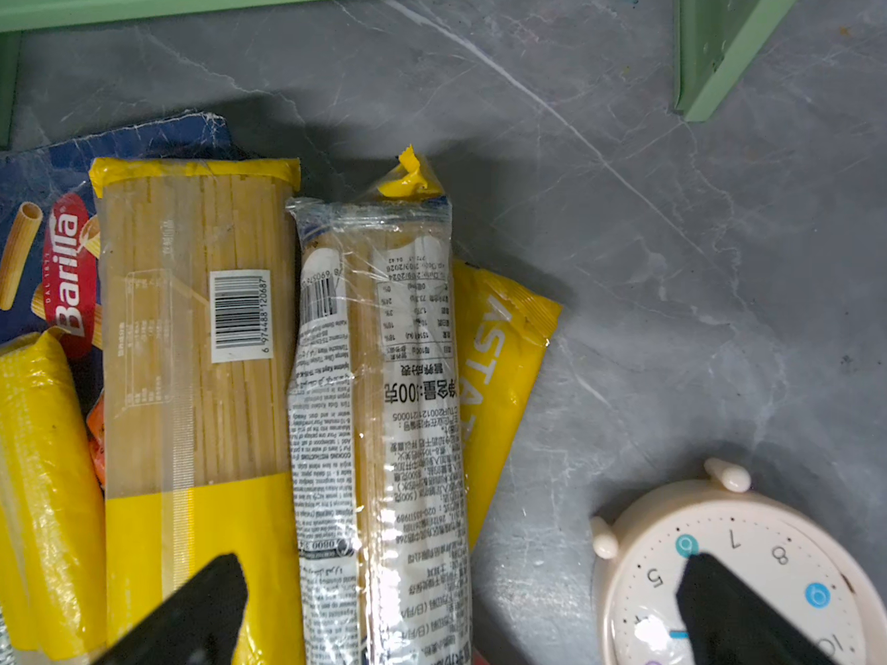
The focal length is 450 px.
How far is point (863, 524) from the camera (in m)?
0.23
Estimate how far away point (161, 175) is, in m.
0.20
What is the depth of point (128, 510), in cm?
17.8
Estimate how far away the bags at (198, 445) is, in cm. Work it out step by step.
Actual size ~ 7.3 cm
Edge pixels: (106, 447), (289, 444)
Size in pixels = sqrt((289 - 106)**2 + (447 - 444)**2) = 183 px
Depth = focal length * actual size / size in pixels = 450 * 7.3 / 183 = 18.0 cm
